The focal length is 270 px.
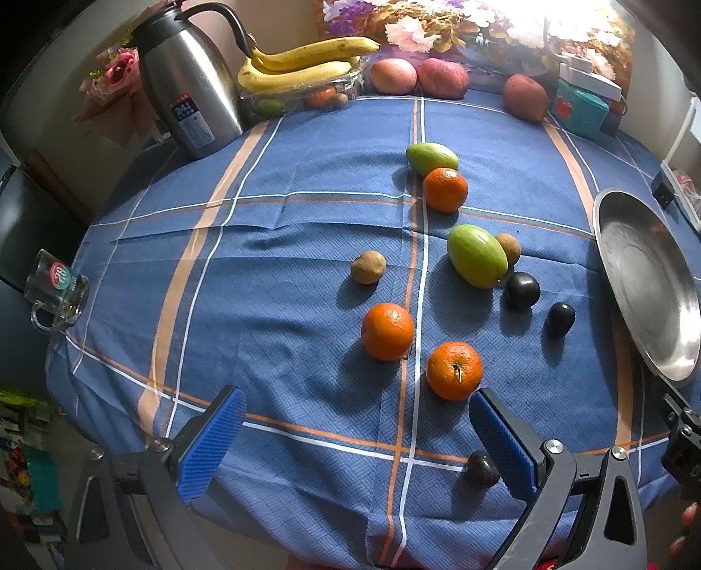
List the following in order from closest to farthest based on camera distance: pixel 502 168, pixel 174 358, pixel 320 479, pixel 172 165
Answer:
pixel 320 479 → pixel 174 358 → pixel 502 168 → pixel 172 165

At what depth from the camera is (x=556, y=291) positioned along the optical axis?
0.180 m

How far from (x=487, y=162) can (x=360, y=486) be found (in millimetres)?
320

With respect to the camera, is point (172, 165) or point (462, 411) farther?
point (172, 165)

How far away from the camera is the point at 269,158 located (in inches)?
11.06

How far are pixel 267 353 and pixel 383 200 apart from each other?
165 millimetres

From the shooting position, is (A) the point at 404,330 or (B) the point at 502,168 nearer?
(A) the point at 404,330

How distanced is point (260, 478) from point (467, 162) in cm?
34.5

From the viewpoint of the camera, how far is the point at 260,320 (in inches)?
8.00

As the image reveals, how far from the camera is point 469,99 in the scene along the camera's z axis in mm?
295

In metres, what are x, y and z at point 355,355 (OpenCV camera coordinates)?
(0.000, 0.033, 0.184)

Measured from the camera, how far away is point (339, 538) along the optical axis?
0.435 feet

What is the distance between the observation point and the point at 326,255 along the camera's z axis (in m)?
0.216

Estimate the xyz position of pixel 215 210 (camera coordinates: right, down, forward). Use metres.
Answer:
(-0.157, -0.110, 0.259)

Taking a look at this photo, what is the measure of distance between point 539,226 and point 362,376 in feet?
0.688

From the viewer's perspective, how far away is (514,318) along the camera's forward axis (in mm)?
179

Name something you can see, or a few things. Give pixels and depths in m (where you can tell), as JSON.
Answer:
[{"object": "steel kettle", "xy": [186, 83]}, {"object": "blue checked tablecloth", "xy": [272, 228], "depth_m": 0.236}, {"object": "small dark fruit", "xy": [481, 469], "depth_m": 0.131}, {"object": "glass mug", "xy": [54, 291]}]

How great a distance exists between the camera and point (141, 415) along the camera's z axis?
0.582 ft
